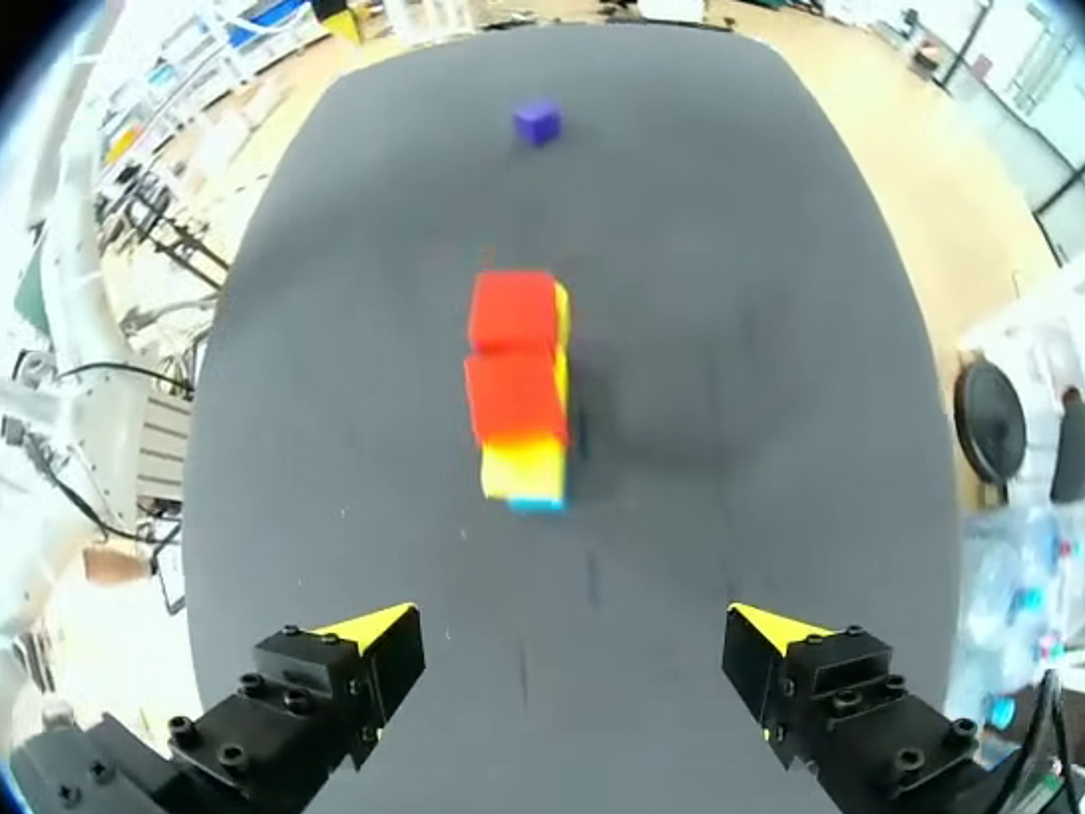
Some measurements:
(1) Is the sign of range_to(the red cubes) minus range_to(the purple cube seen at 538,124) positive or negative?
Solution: negative
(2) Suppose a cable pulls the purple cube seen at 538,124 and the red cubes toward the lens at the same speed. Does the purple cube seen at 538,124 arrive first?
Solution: no
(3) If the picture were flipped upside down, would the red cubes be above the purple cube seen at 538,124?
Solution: yes
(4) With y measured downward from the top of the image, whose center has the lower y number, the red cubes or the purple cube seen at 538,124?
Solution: the purple cube
